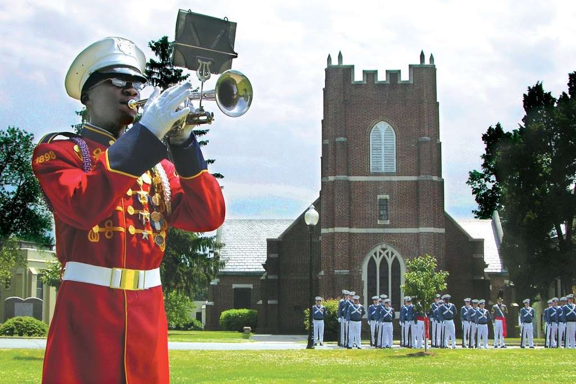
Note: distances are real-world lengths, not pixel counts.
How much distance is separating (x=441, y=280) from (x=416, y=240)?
68.3ft

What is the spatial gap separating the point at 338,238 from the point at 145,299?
139ft

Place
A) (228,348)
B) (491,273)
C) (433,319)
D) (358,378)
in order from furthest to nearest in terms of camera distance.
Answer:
(491,273)
(433,319)
(228,348)
(358,378)

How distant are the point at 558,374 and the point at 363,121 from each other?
32.0 meters

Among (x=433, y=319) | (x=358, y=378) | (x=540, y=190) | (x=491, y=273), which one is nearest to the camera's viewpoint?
(x=358, y=378)

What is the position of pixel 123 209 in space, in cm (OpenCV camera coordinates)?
(-85, 9, 418)

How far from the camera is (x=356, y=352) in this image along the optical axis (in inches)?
965

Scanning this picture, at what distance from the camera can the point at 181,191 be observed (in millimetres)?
4465

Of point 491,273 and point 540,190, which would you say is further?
point 491,273

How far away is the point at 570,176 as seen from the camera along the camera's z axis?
45188 millimetres

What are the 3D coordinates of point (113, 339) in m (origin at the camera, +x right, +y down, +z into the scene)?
(-0.86, 0.73, 3.99)

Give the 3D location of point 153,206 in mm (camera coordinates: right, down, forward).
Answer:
(-721, 79, 4355)

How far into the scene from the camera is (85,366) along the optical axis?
155 inches

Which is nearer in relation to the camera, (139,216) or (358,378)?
(139,216)

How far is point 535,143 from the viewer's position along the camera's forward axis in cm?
4528

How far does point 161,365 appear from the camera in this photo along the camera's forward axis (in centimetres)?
418

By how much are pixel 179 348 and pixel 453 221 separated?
2898 centimetres

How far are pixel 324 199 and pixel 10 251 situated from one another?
17661 millimetres

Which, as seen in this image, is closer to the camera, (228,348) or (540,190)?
(228,348)

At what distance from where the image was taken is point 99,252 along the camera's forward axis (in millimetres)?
4078

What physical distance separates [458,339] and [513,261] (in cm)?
543

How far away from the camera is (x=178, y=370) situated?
16828mm

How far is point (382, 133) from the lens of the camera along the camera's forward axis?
4712 centimetres
